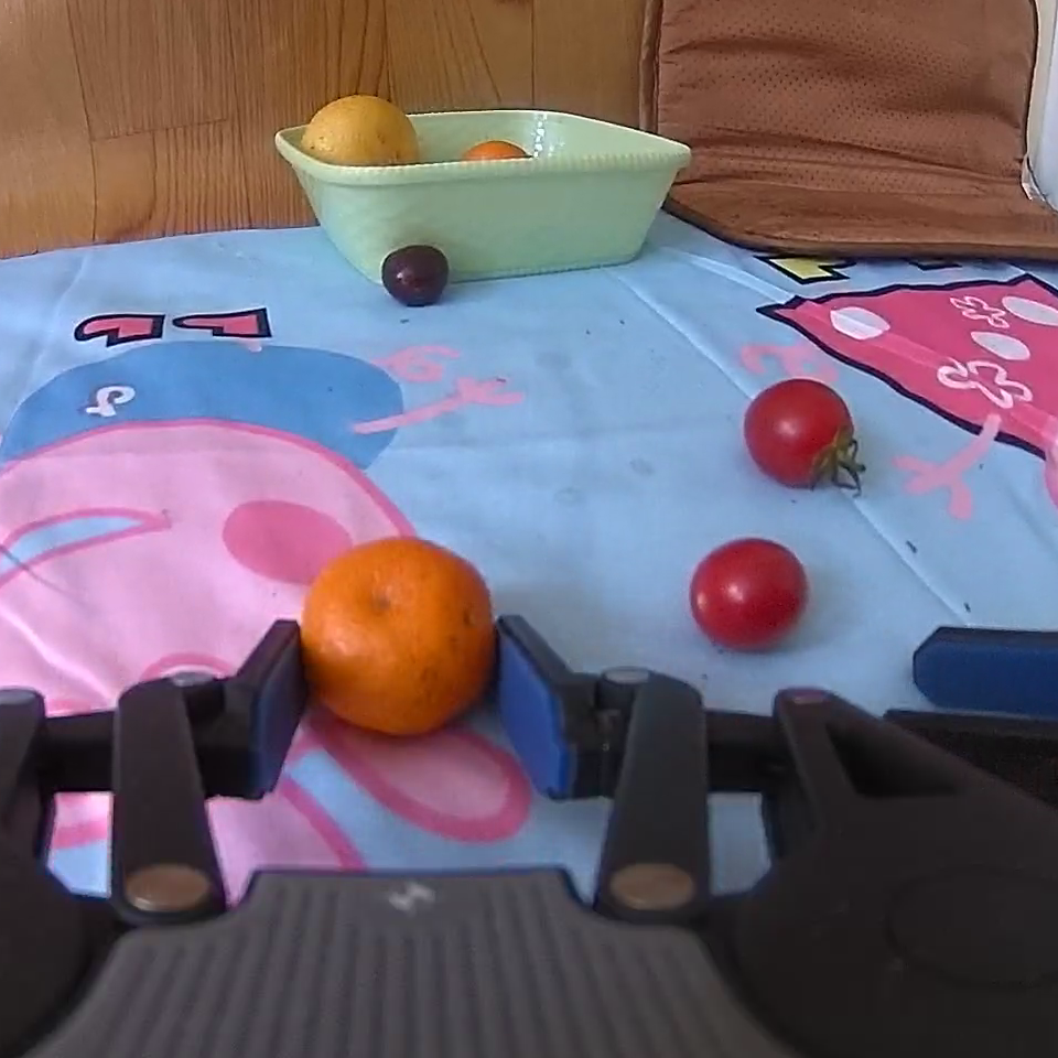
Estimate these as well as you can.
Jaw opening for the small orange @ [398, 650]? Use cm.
Something like 3.4 centimetres.
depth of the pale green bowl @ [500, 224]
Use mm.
I'd say 319 millimetres.
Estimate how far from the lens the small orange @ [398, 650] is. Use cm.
The small orange @ [398, 650] sits about 13.6 centimetres away.
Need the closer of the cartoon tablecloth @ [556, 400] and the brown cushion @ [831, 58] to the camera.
The cartoon tablecloth is closer.
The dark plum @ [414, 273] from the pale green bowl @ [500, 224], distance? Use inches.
1.7 inches or so.
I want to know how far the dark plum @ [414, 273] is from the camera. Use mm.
Maybe 307 millimetres.
